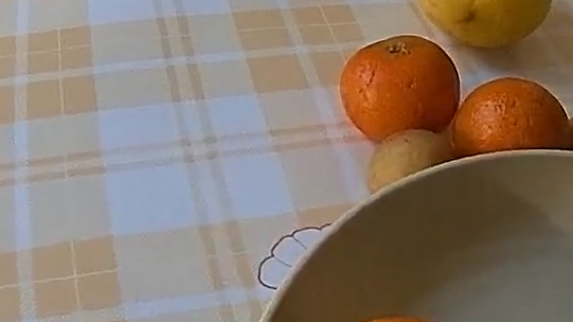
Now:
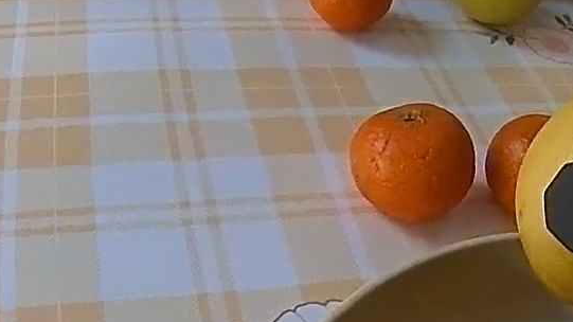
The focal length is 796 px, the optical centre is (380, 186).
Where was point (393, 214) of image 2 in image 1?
[381, 140]
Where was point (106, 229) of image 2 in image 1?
[113, 170]
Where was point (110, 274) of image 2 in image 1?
[119, 212]
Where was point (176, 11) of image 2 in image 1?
out of view
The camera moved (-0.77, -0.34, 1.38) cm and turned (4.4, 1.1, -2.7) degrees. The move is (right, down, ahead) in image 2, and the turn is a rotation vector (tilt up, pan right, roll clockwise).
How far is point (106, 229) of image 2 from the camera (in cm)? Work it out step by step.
Match in image 1: (113, 170)
Lens distortion: too large to triangulate
Depth by eye ≈ 22.6 cm
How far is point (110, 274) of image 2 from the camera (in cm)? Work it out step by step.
Match in image 1: (119, 212)
Lens distortion: too large to triangulate
Depth by eye ≈ 21.5 cm
